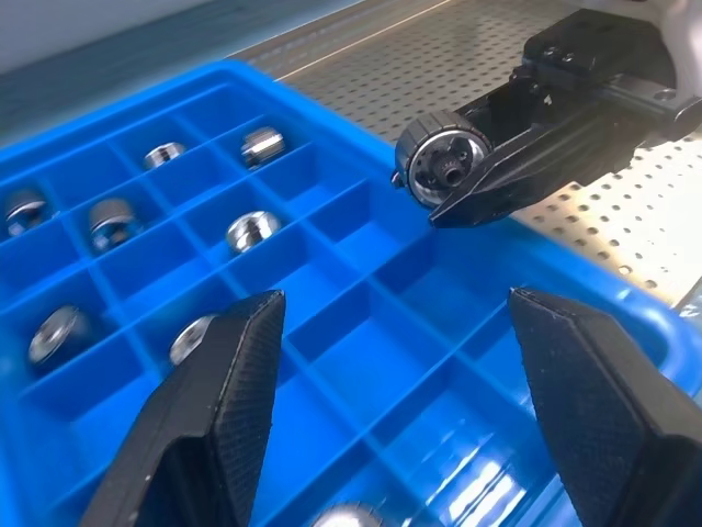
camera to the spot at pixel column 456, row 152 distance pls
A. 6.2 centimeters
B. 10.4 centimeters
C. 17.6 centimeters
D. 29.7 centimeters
C
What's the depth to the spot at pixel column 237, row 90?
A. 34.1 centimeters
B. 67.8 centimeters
A
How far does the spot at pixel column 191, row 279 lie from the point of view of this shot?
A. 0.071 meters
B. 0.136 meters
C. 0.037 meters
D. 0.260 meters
D
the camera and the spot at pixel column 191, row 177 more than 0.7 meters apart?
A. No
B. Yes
A
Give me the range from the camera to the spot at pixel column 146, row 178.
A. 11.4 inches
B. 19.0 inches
A
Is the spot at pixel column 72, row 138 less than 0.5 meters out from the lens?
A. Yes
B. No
A
